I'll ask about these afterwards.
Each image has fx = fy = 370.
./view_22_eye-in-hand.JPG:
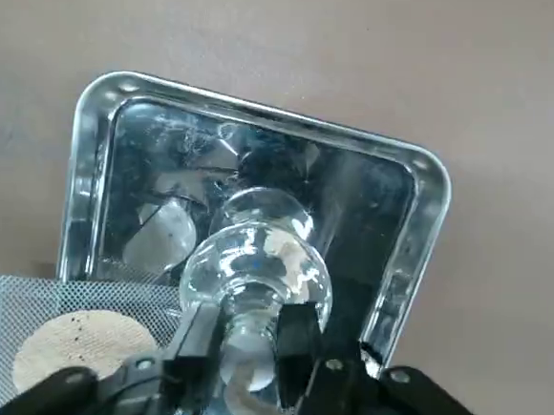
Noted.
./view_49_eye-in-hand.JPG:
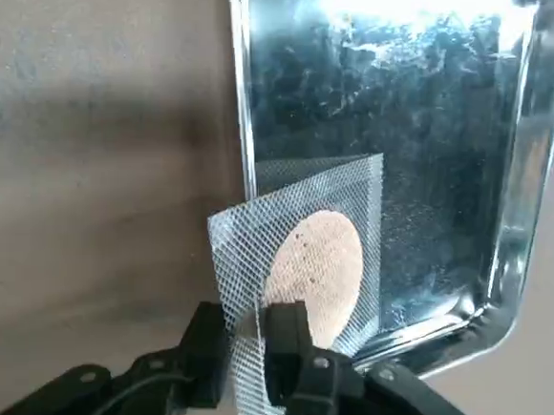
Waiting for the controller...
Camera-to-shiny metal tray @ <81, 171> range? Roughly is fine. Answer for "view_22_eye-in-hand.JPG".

around 204mm

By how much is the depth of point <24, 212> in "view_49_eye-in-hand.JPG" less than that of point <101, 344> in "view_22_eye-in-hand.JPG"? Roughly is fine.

71mm

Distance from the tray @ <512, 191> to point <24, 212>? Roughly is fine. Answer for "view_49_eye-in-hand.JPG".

around 290mm

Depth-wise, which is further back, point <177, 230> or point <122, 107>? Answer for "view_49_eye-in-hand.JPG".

point <177, 230>

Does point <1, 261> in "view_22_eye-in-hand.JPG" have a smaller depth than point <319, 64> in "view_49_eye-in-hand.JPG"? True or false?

false

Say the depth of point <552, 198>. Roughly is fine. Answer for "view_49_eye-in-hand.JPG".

around 285mm

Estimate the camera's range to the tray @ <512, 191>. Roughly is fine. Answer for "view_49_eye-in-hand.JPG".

around 256mm

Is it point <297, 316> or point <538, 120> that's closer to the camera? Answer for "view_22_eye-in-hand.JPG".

point <297, 316>

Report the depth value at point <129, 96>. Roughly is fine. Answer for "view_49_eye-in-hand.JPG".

around 157mm

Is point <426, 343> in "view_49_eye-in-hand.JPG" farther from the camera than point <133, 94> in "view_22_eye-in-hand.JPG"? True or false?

true

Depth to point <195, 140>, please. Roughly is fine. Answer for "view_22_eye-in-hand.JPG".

around 211mm

